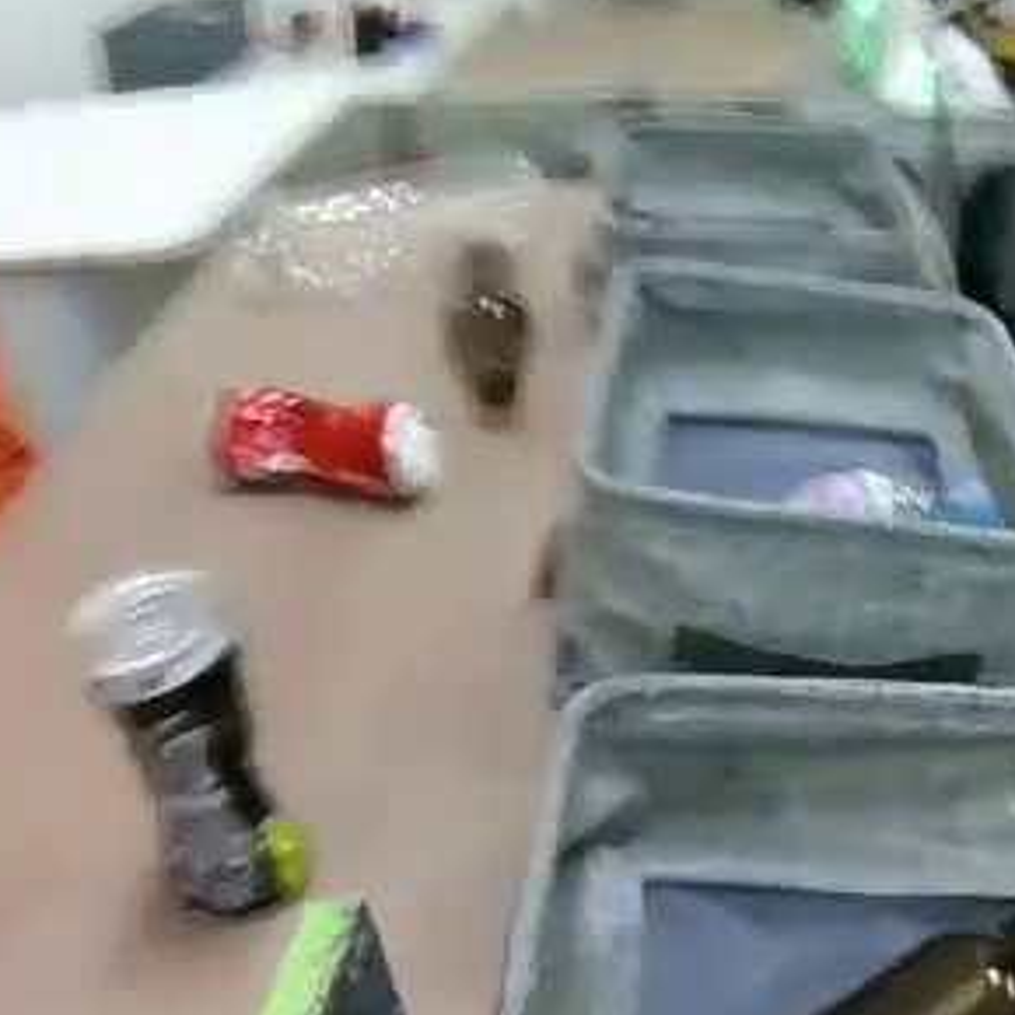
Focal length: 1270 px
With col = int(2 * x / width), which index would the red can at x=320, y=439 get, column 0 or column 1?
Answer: column 0
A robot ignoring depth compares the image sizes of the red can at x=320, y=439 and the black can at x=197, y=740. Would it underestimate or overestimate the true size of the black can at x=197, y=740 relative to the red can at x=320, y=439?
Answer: overestimate
